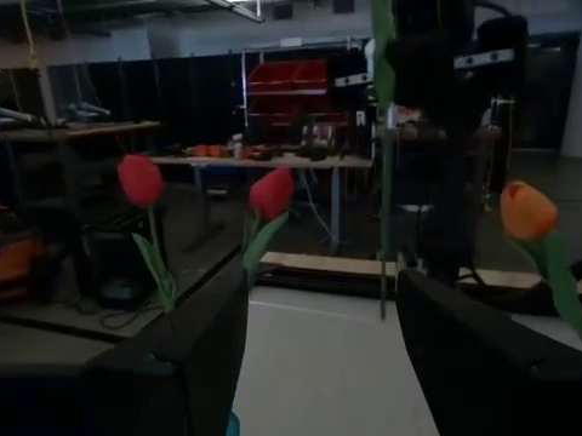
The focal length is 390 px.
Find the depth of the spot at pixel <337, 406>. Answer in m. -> 0.50
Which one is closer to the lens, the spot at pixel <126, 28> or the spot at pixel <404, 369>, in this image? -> spot at pixel <404, 369>
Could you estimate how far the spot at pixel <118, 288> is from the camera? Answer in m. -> 2.47
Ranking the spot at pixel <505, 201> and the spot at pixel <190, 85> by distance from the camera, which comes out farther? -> spot at pixel <190, 85>
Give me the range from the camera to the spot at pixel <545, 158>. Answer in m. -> 5.01
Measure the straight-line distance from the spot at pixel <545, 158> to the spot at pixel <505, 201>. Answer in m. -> 5.71
